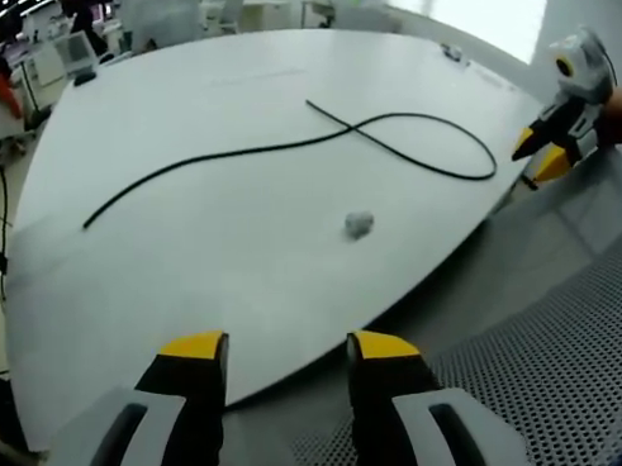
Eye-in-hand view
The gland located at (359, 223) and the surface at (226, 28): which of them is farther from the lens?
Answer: The surface at (226, 28)
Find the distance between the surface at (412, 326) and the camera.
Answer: 24.4 cm
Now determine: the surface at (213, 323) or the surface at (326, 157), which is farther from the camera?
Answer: The surface at (326, 157)
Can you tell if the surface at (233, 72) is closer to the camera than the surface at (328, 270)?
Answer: No
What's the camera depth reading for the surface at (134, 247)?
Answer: 25.2 cm
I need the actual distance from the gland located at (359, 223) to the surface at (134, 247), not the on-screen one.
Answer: 25.5 cm
